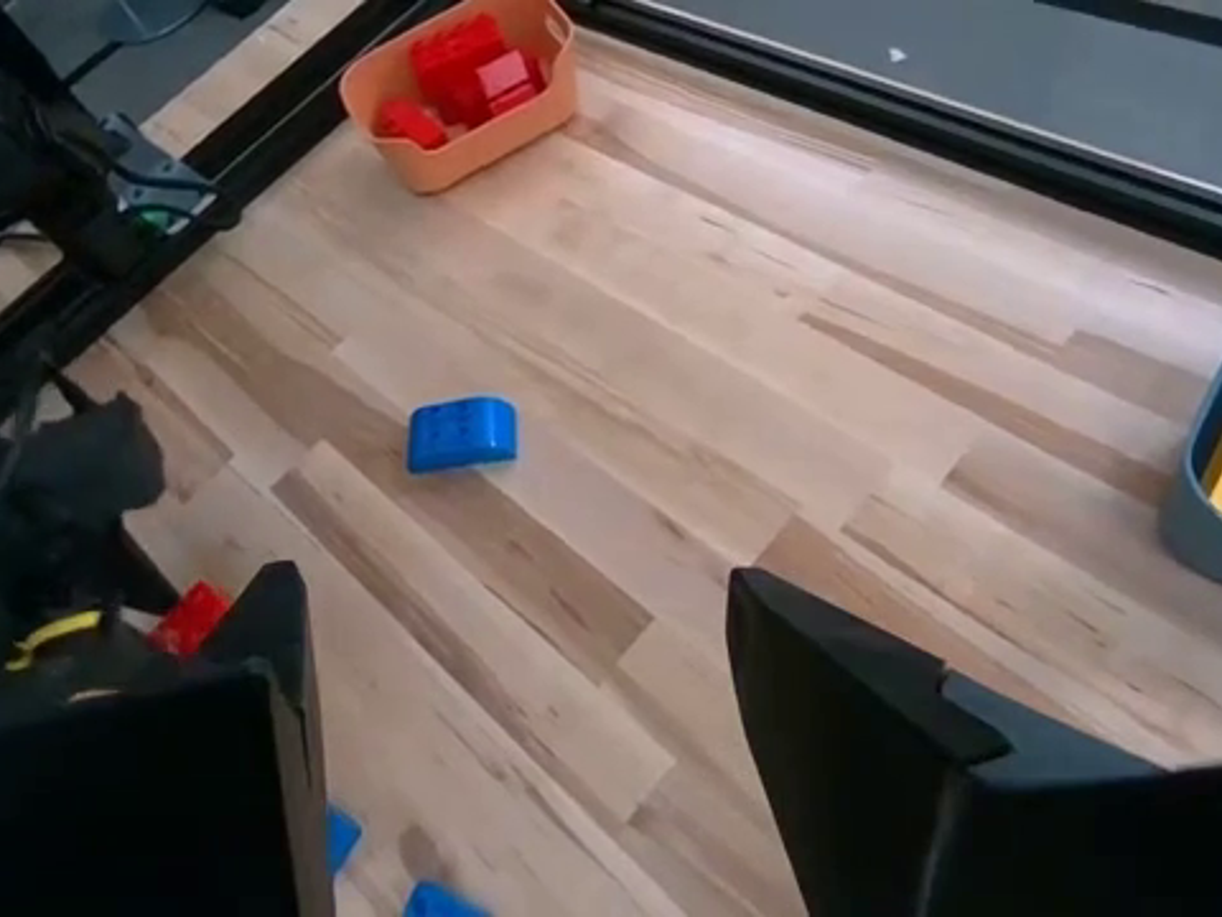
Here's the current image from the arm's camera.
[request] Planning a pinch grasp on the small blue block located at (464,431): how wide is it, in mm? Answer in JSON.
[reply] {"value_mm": 38}
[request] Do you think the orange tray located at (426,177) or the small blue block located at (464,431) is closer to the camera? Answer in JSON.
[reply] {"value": "small blue block"}
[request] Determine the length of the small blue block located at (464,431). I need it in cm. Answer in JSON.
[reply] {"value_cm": 6.0}
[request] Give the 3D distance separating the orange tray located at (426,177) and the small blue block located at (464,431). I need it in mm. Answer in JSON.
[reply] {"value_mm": 212}
